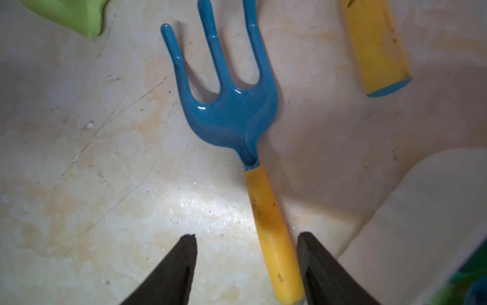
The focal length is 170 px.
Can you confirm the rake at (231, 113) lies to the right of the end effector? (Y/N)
N

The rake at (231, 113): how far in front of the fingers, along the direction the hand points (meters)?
That'd be 0.066 m.

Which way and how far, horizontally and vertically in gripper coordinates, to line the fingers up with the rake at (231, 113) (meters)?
The gripper should go 0.011 m to the left and 0.053 m up.

